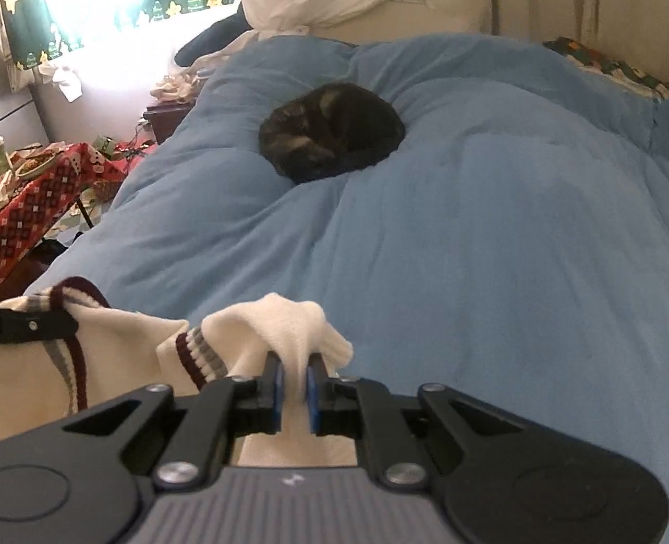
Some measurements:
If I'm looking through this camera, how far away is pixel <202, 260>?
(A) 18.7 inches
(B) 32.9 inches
A

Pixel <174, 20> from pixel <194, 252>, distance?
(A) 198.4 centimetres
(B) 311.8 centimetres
A

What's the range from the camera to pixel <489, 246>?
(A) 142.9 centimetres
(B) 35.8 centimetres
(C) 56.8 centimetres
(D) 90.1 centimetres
B

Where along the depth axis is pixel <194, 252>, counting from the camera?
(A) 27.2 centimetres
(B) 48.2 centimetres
B

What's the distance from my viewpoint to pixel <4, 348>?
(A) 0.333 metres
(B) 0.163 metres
B

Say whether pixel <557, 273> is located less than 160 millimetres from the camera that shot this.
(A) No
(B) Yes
A

